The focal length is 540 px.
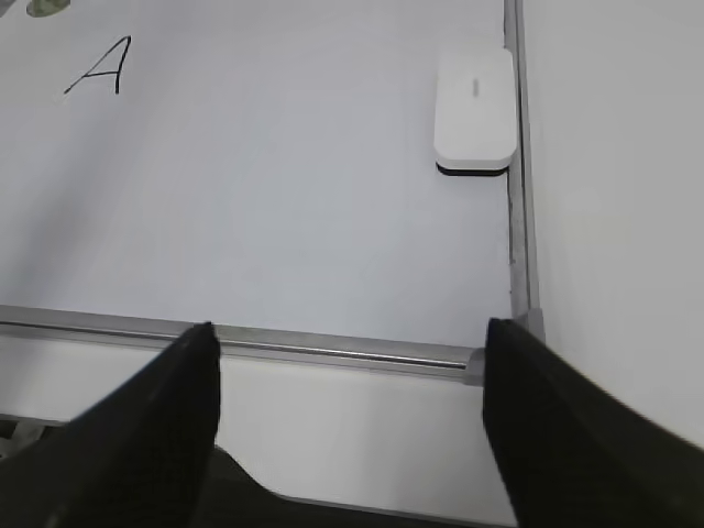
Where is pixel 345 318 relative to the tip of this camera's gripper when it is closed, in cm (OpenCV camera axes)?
(-0.5, 2.5, 24.3)

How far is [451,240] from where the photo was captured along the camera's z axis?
1.280ft

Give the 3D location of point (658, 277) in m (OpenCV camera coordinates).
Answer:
(0.202, 0.022, 0.362)

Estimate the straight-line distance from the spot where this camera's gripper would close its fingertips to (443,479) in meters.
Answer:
0.22

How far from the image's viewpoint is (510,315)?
1.161 ft

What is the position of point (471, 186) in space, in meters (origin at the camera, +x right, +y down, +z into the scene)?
(0.090, -0.044, 0.416)

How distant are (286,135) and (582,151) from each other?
24.2 cm

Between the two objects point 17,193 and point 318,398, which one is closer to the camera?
point 318,398

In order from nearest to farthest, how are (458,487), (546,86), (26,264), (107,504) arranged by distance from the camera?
(107,504)
(458,487)
(26,264)
(546,86)

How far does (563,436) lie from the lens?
0.08 metres

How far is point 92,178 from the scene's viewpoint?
1.514ft

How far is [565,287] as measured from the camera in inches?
14.36

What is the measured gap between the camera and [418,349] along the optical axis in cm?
34.2

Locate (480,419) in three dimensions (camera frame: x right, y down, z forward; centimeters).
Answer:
(7.5, 10.5, 32.3)

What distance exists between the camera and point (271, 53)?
531 millimetres

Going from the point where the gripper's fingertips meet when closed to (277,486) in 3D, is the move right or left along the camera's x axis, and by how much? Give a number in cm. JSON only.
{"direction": "left", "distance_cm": 4.3}

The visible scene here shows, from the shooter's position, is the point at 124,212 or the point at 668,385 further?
the point at 124,212

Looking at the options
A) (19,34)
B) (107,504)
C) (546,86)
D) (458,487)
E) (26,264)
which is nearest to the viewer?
(107,504)

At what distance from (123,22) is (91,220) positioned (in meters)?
0.27

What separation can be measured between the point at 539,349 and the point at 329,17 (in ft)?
1.71

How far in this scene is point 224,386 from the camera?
35.0 cm

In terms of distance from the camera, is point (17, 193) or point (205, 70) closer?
point (17, 193)

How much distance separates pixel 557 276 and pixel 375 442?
16.5 centimetres

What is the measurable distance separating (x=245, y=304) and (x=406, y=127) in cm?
20.2

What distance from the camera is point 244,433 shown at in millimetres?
332

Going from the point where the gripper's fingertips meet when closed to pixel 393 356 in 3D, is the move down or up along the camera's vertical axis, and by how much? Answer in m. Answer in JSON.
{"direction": "down", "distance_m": 0.045}

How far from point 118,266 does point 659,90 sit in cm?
45.8
